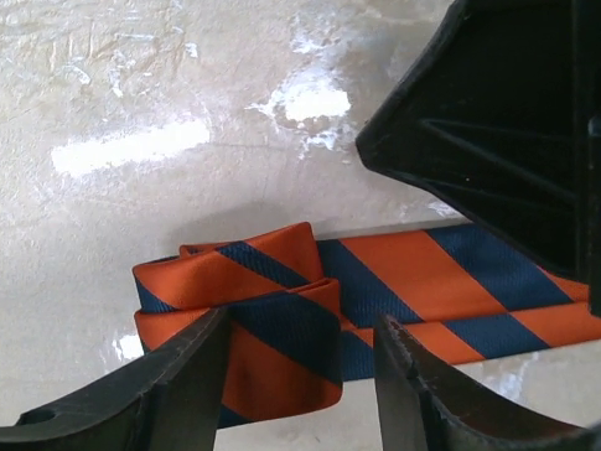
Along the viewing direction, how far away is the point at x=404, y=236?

I'd estimate 176 mm.

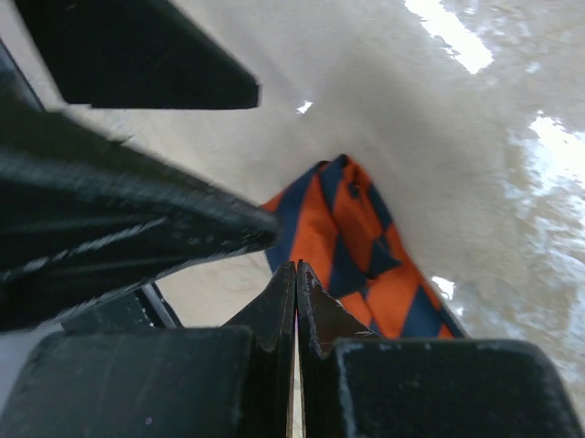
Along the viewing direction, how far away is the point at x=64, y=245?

I'd estimate 83 mm.

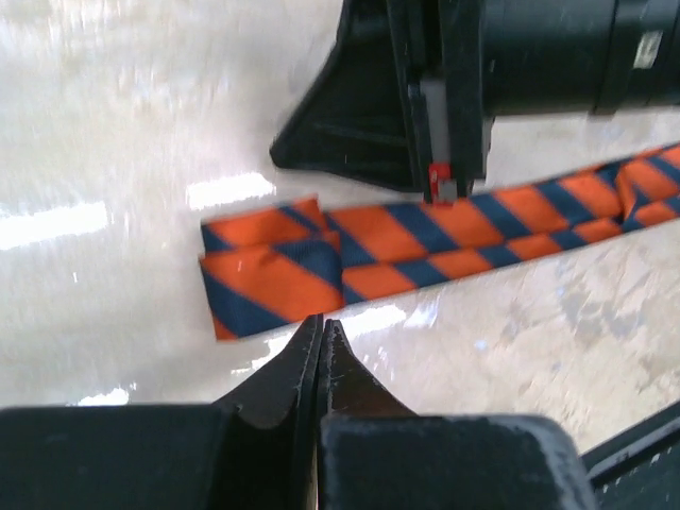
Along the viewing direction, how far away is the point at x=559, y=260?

I'd estimate 294 mm.

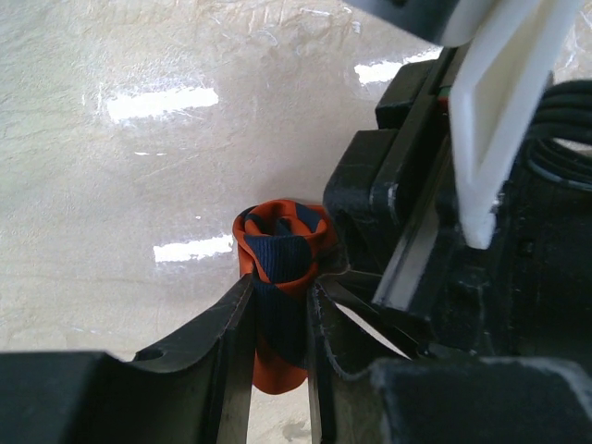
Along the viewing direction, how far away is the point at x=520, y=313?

I'd estimate 77 mm.

